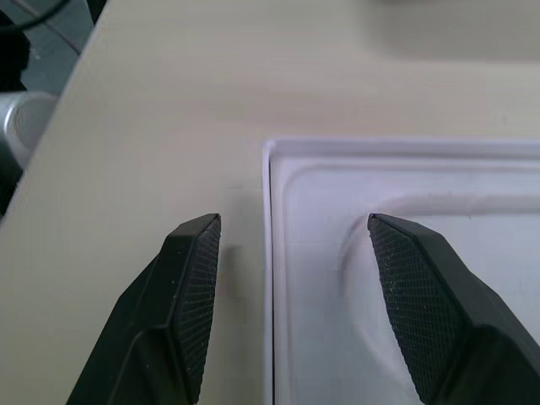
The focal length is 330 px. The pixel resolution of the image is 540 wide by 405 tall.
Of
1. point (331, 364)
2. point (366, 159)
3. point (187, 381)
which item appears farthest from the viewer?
point (366, 159)

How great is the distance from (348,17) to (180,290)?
16.8 centimetres

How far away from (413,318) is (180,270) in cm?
5.1

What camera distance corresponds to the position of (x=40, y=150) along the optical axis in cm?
13.2

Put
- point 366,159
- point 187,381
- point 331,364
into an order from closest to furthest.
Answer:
point 187,381 < point 331,364 < point 366,159

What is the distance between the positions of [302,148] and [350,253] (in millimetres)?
41

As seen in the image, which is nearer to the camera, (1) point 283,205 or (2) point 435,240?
(2) point 435,240

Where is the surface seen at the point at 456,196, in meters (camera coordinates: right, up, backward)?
(0.070, 0.002, -0.122)

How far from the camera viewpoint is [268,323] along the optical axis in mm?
93

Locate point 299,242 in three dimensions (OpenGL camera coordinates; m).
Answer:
(0.011, -0.013, -0.108)

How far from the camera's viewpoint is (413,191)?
4.79 inches

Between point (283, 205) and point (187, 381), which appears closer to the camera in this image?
point (187, 381)

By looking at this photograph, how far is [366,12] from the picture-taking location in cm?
17.5

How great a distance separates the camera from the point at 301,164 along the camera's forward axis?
0.123m

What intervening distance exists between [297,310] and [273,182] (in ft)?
0.145

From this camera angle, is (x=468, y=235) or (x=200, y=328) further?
(x=468, y=235)

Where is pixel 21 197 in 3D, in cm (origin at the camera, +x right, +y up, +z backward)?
(-8.9, 0.2, -12.0)

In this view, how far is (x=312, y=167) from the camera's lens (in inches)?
4.82

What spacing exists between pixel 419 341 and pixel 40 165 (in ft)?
0.460

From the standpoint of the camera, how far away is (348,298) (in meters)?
0.101

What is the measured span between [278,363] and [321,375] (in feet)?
0.040

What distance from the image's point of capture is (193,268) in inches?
2.71

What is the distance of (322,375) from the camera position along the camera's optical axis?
8.9cm
